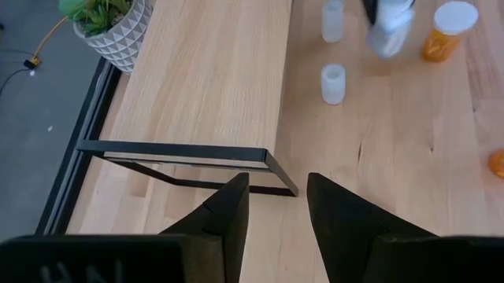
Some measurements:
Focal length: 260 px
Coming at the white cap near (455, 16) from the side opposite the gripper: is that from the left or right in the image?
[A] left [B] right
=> B
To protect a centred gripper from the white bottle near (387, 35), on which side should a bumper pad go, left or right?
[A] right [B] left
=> A
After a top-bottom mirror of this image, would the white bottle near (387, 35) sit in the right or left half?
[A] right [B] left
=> A
